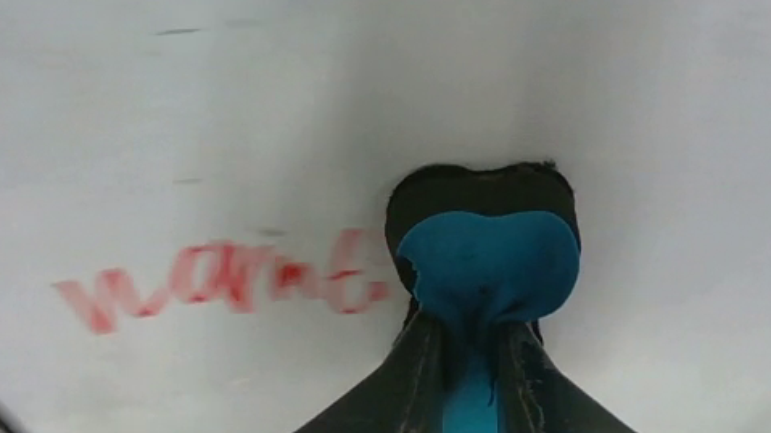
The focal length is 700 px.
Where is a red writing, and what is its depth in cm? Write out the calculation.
Location: (219, 269)
Edges: (61, 297), (364, 270)
Apparent size = sqrt((364 - 61)**2 + (297 - 270)**2) = 304 px
True size ~ 6.7 cm
Depth = focal length * true size / apparent size = 700 * 6.7 / 304 = 15.4 cm
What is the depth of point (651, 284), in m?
0.17
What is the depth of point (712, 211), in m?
0.15
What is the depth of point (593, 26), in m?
0.12
